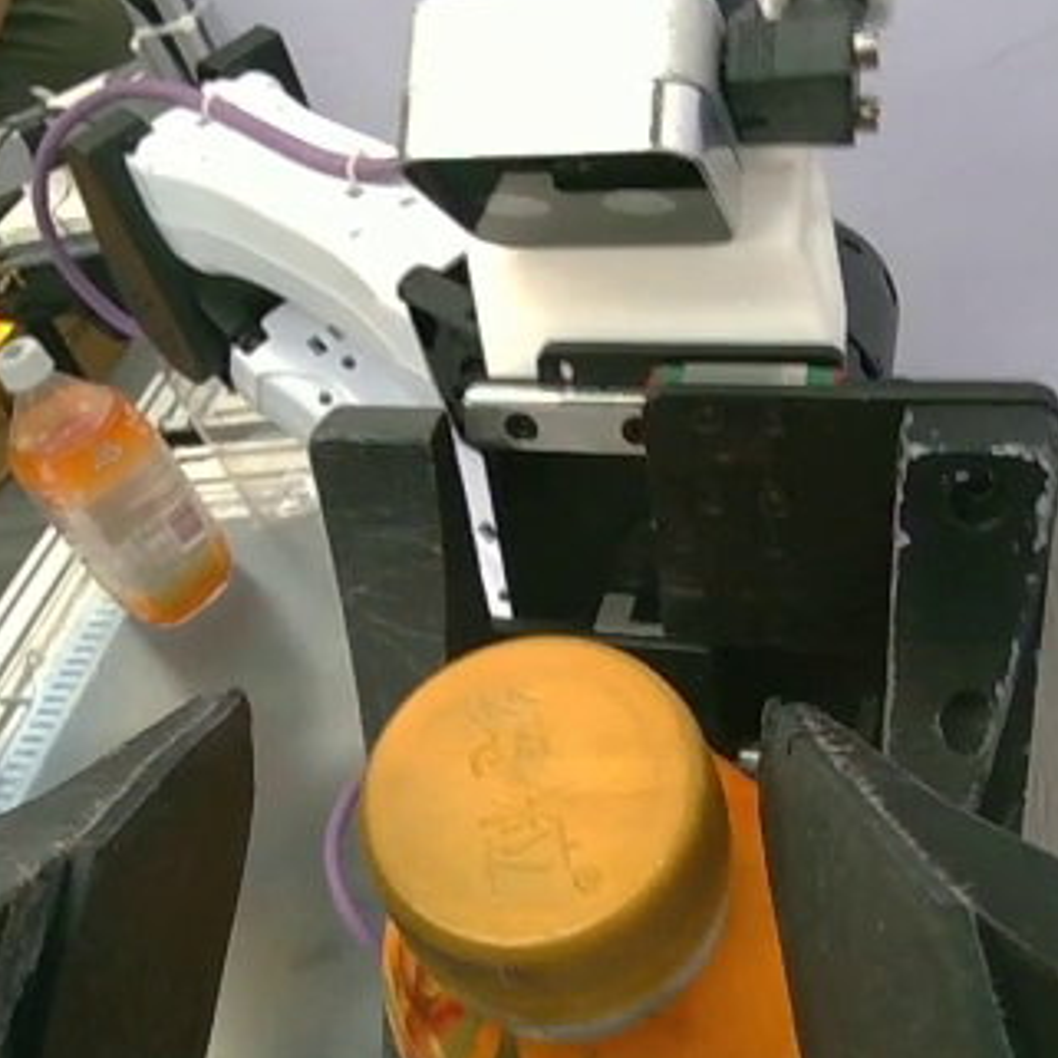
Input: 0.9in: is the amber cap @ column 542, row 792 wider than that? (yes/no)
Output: yes
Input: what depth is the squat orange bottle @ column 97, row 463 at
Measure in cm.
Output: Estimated at 77.2cm.
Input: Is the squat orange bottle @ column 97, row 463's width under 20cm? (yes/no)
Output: yes
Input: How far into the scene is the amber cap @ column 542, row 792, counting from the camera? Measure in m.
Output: The camera is 0.135m from the amber cap @ column 542, row 792.
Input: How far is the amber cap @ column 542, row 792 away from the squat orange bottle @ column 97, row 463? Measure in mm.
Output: Approximately 692mm.
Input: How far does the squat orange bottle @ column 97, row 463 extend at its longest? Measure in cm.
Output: 20.2cm or so.
